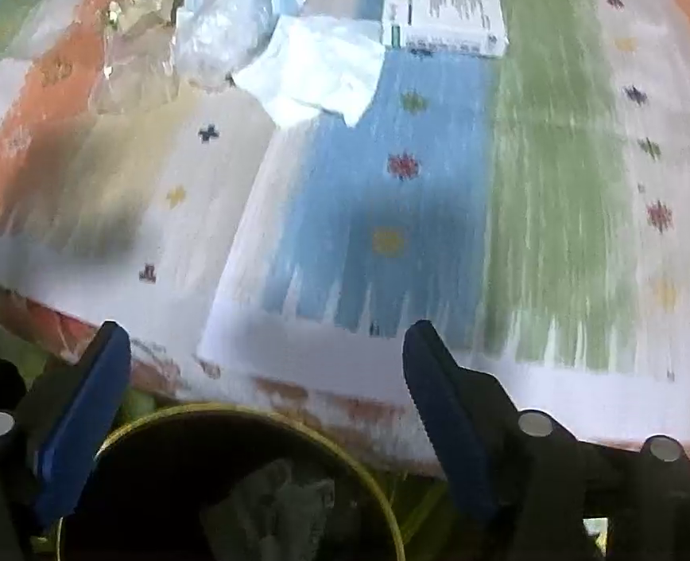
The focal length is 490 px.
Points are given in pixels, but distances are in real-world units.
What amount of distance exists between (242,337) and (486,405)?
0.202m

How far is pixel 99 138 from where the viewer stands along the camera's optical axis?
0.337 m

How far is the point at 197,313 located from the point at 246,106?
161 millimetres

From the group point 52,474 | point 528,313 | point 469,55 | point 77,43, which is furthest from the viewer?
point 77,43

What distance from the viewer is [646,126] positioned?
31.9cm

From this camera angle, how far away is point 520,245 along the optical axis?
0.286 metres

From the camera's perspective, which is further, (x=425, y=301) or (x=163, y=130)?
(x=163, y=130)

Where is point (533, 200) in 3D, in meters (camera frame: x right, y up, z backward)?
(0.123, 0.047, -0.298)

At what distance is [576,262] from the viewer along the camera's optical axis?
28.1cm

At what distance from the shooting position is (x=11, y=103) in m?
0.364

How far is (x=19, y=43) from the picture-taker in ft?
1.315

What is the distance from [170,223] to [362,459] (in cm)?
20.3

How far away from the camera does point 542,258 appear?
282mm

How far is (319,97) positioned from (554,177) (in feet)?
0.565

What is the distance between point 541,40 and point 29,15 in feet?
1.830

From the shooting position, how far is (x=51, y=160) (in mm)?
333

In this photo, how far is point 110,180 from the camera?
31.9cm

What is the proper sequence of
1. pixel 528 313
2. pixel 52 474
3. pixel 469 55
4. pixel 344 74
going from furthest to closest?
pixel 469 55, pixel 344 74, pixel 528 313, pixel 52 474

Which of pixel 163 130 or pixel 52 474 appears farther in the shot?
pixel 163 130

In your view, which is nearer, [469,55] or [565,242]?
[565,242]

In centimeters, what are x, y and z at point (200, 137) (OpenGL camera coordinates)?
(-10.3, 10.2, -32.9)

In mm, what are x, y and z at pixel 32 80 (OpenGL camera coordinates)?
(-301, 189, -375)

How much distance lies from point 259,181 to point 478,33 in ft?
0.671
